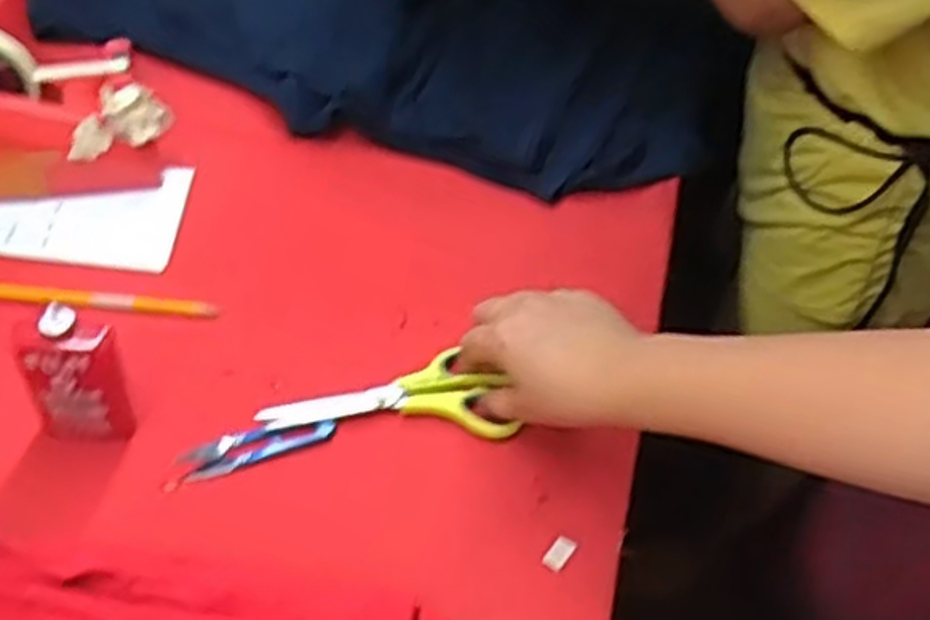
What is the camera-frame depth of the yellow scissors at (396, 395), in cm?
69.4
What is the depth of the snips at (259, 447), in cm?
66.9
